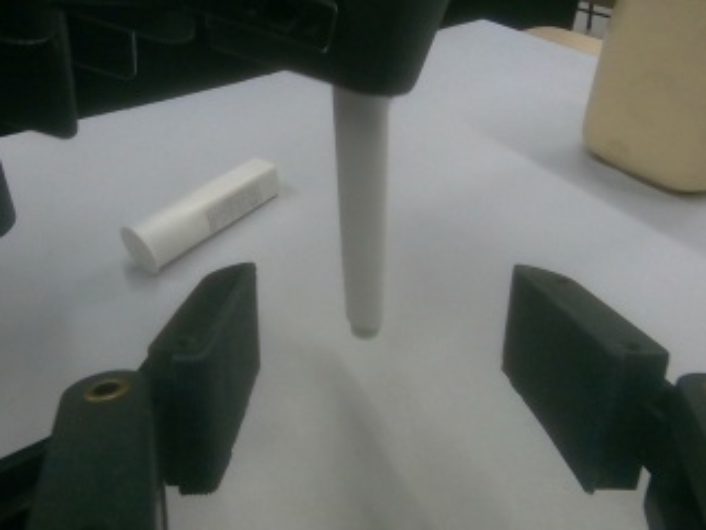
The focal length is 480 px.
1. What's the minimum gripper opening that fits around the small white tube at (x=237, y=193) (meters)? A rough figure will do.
0.02 m
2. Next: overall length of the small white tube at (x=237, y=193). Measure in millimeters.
90 mm
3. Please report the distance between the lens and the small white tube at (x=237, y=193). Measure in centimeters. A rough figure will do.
26 cm
